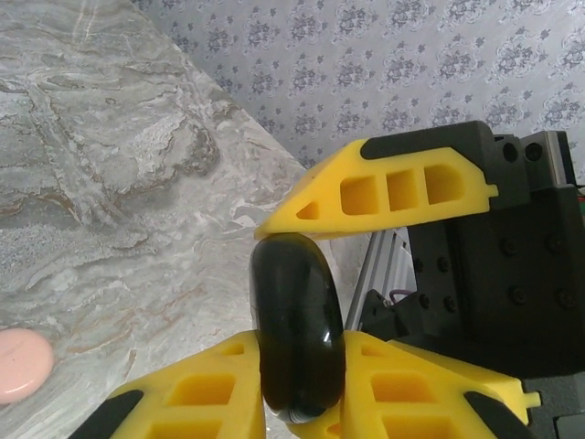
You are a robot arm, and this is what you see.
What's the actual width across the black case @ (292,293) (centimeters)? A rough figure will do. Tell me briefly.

I'd estimate 2 cm.

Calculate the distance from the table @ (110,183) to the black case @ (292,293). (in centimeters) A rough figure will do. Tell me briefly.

Around 38 cm, point to point.

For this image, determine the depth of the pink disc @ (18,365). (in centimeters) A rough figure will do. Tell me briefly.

It's about 25 cm away.

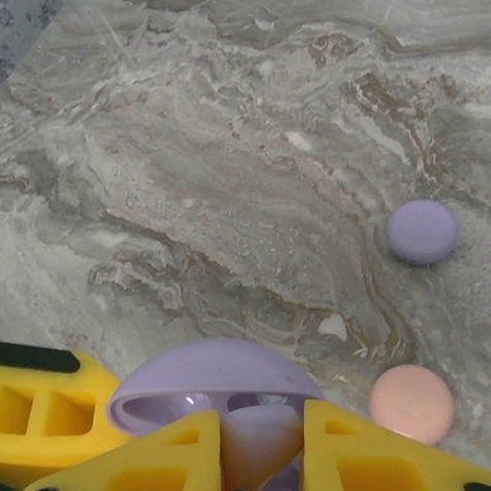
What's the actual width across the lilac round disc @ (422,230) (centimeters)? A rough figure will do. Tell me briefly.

I'd estimate 5 cm.

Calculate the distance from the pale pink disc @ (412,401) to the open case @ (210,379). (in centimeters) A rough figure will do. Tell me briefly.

Around 23 cm, point to point.

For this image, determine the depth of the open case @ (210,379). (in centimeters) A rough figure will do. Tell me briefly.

It's about 10 cm away.

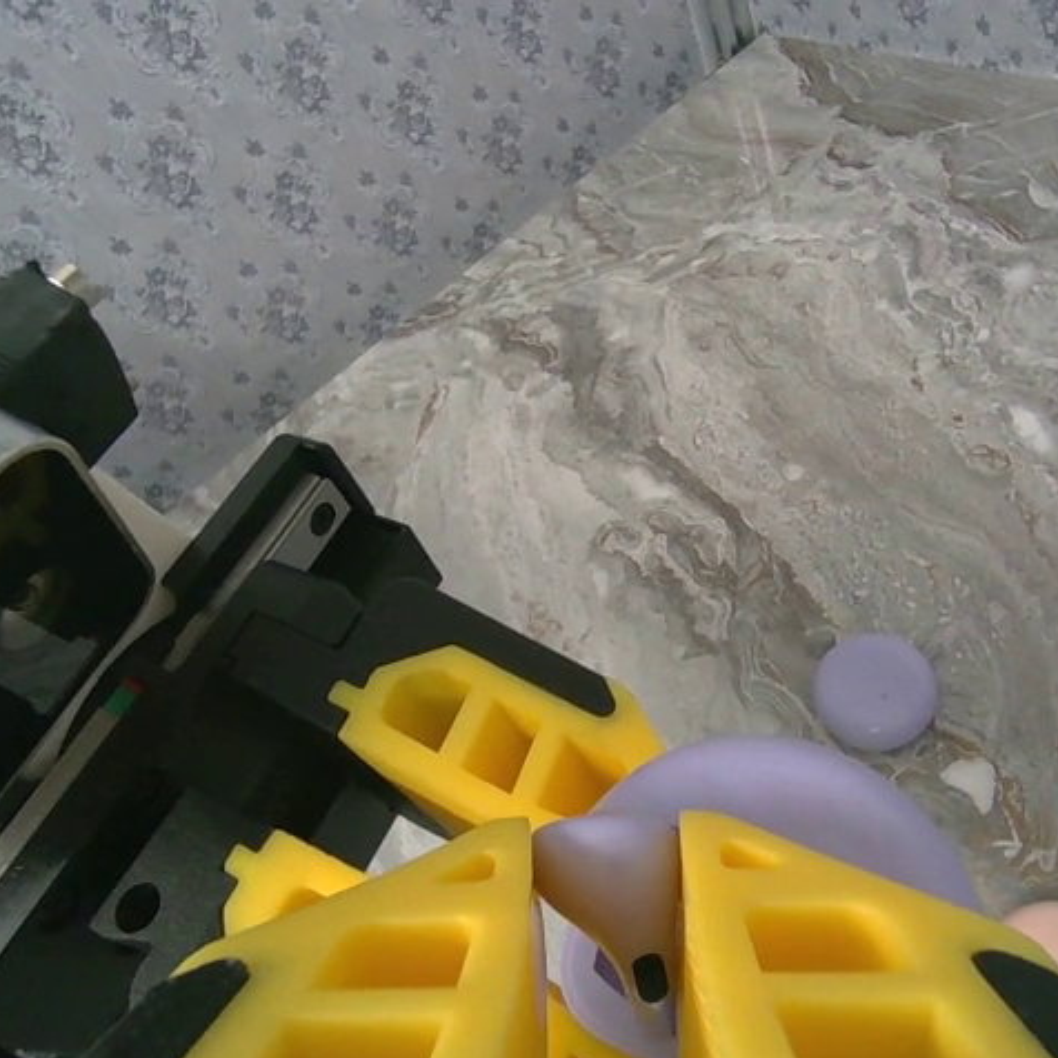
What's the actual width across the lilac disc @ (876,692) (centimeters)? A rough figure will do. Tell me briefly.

I'd estimate 5 cm.

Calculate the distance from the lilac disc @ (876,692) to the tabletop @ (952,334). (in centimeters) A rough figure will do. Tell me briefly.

Around 22 cm, point to point.

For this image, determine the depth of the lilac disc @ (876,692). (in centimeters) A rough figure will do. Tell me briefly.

It's about 35 cm away.

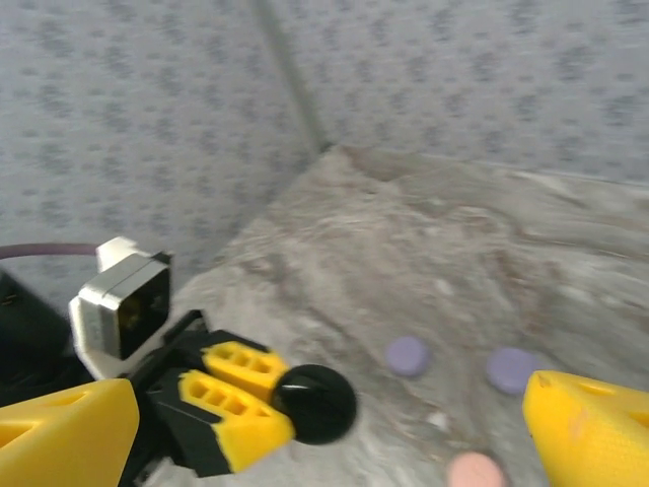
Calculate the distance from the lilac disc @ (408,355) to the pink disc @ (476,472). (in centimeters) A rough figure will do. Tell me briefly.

Around 14 cm, point to point.

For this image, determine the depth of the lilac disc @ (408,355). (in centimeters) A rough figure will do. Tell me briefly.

It's about 46 cm away.

